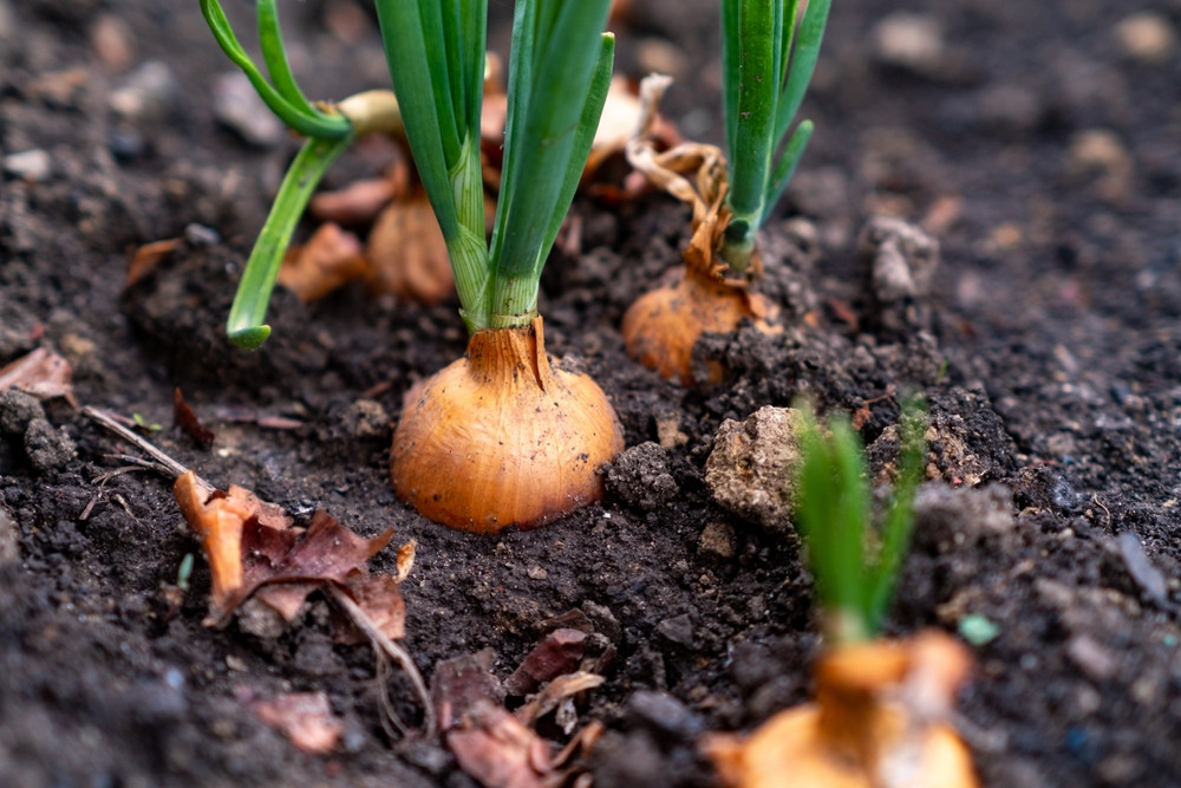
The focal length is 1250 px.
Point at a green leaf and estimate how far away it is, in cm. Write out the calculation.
Position in the image: (899, 512)
Endpoints: (875, 627), (920, 401)
Size in the image = √((920 − 875)² + (627 − 401)²) = 230 px
Real size ≈ 3.4 cm
Distance = focal length × real size ÷ size in the image = 1250 × 3.4 ÷ 230 = 18.5 cm
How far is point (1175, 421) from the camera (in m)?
0.276
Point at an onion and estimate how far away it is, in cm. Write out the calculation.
Position in the image: (503, 436)
Endpoints: (390, 474), (609, 403)
Size in the image = √((609 − 390)² + (474 − 403)²) = 230 px
Real size ≈ 4.4 cm
Distance = focal length × real size ÷ size in the image = 1250 × 4.4 ÷ 230 = 23.9 cm
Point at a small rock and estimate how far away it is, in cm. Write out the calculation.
Position in the image: (756, 466)
Endpoints: (748, 519), (767, 405)
Size in the image = √((767 − 748)² + (519 − 405)²) = 116 px
Real size ≈ 2.1 cm
Distance = focal length × real size ÷ size in the image = 1250 × 2.1 ÷ 116 = 22.6 cm
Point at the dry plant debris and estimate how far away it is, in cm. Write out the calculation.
Position in the image: (302, 720)
Endpoints: (254, 701), (340, 735)
Size in the image = √((340 − 254)² + (735 − 701)²) = 92 px
Real size ≈ 1.5 cm
Distance = focal length × real size ÷ size in the image = 1250 × 1.5 ÷ 92 = 20.4 cm
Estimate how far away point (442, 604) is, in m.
0.228
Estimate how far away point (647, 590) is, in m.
0.230
